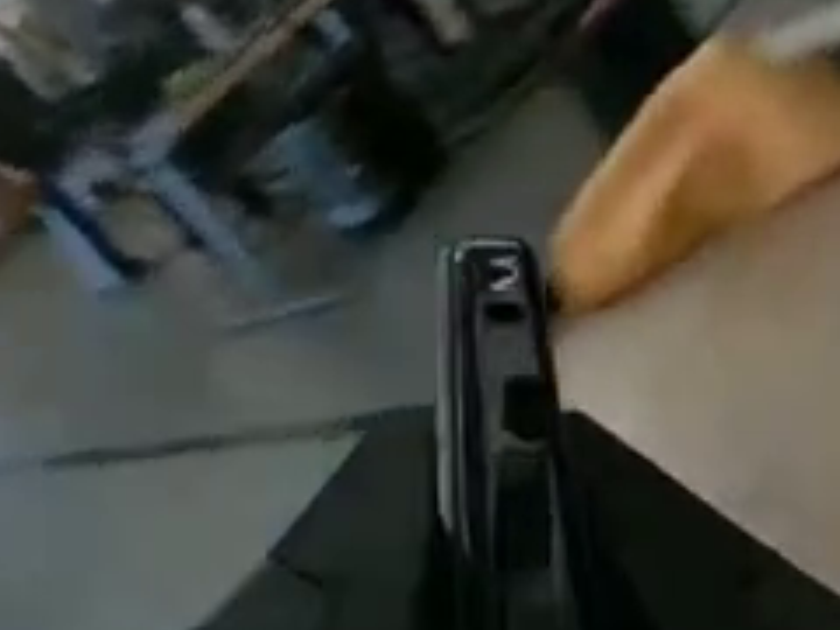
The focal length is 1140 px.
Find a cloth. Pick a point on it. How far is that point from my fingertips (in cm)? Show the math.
Where the fingertips would meet: at (491, 457), depth ≈ 11.0 cm
Cloth: at (747, 127), depth ≈ 65.7 cm
Forward = object depth - fingertip depth = 65.7 - 11.0 = 54.7 cm
Right of the fingertips ≈ 19.9 cm
Down from the fingertips ≈ -9.5 cm
Distance = √(forward² + right² + down²) = √(54.7² + 19.9² + (-9.5)²) = 59.0 cm
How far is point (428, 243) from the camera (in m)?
3.774
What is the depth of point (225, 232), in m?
4.091
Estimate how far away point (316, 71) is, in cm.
424.9
